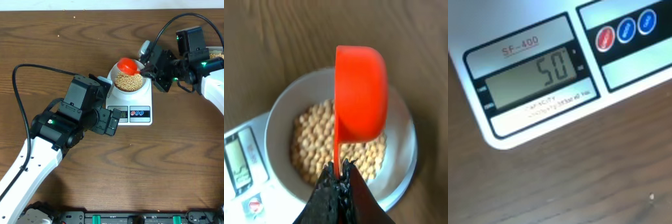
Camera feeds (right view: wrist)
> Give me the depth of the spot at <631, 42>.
10.2 in
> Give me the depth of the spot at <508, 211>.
10.3 in
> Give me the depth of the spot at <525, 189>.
10.3 in
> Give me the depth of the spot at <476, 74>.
9.5 in
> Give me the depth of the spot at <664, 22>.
10.4 in
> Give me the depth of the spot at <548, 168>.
10.5 in
